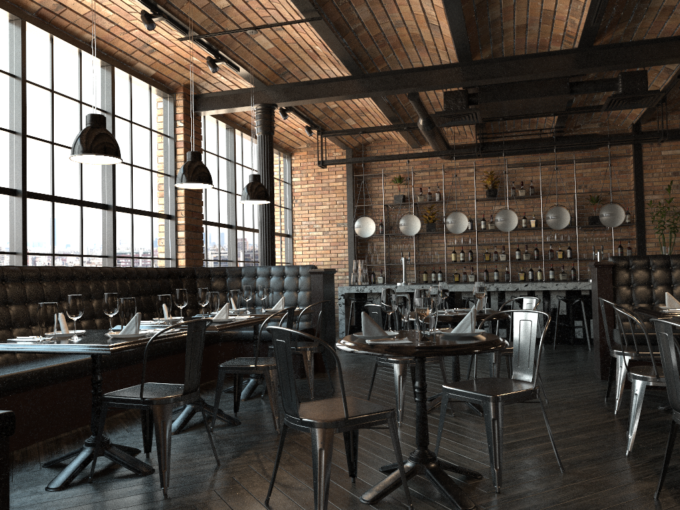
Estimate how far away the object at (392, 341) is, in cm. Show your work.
Opposite edges: (367, 343), (411, 340)
Real span ≈ 21.1 cm
Span in the image = sqrt((411 - 367)^2 + (343 - 340)^2) = 44 px
Focal length ≈ 590 px
Distance from the camera = focal length * real span / span in the image = 590 * 21.1 / 44 = 282.9 cm
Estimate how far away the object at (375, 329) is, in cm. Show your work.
Opposite edges: (361, 313), (397, 335)
Real span ≈ 21.3 cm
Span in the image = sqrt((397 - 361)^2 + (335 - 313)^2) = 42 px
Distance from the camera = focal length * real span / span in the image = 590 * 21.3 / 42 = 299.2 cm
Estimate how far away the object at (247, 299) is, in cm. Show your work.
Opposite edges: (248, 285), (247, 314)
Real span ≈ 26.8 cm
Span in the image = sqrt((248 - 247)^2 + (314 - 285)^2) = 29 px
Distance from the camera = focal length * real span / span in the image = 590 * 26.8 / 29 = 545.2 cm
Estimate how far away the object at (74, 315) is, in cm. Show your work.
Opposite edges: (75, 294), (75, 342)
Real span ≈ 26.6 cm
Span in the image = 342 - 294 = 48 px
Distance from the camera = focal length * real span / span in the image = 590 * 26.6 / 48 = 327.0 cm
